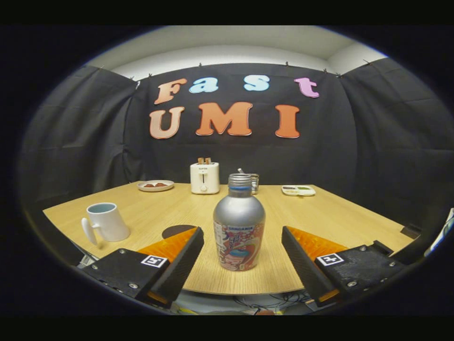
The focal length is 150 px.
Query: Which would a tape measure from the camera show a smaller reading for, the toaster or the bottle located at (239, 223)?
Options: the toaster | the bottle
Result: the bottle
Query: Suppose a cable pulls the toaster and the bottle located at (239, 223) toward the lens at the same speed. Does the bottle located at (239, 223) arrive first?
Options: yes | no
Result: yes
